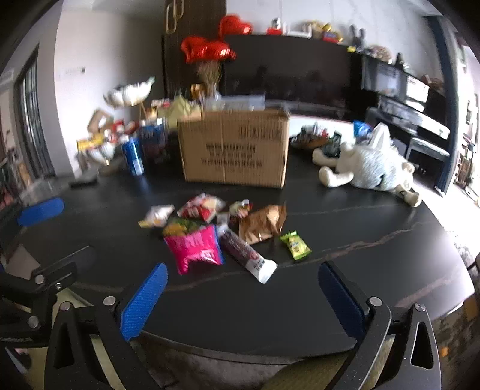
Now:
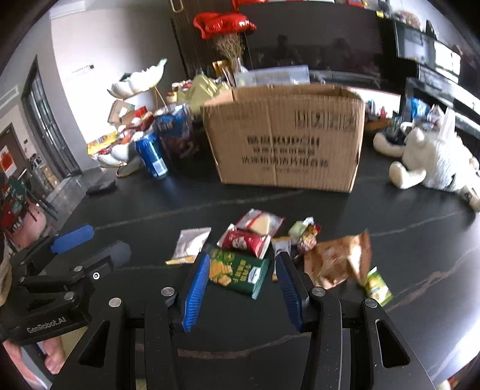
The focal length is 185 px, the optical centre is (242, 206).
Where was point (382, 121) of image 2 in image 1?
[322, 140]
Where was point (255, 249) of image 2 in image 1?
[204, 217]
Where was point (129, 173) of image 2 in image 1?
[110, 170]
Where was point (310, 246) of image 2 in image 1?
[243, 215]
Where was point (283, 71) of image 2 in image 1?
[245, 99]
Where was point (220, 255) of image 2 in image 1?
[179, 220]
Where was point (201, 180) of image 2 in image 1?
[169, 178]
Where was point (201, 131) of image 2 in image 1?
[173, 143]
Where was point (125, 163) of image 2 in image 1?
[108, 162]
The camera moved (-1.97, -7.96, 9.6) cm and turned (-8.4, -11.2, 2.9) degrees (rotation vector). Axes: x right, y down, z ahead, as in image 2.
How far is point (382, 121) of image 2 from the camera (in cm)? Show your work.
In image 1: (322, 140)
Lens distortion: too large to triangulate
Depth by eye: about 32.4 cm
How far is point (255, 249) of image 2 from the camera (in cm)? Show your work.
In image 1: (204, 217)
Lens distortion: small
Corrected for the turn = (204, 217) rotated by (8.4, 11.2, -2.9) degrees = (241, 191)
Parallax in y = 191 - 249 = -58 px
Pixels from centre = 191 - 206 = -15 px
Depth = (focal length * move down - pixels from centre * move ahead) / parallax = (185 * (-7.96) - (-15) * 9.6) / (-58) = (-1472.6 - (-144)) / (-58) = -1328.6 / (-58) = 22.9 cm
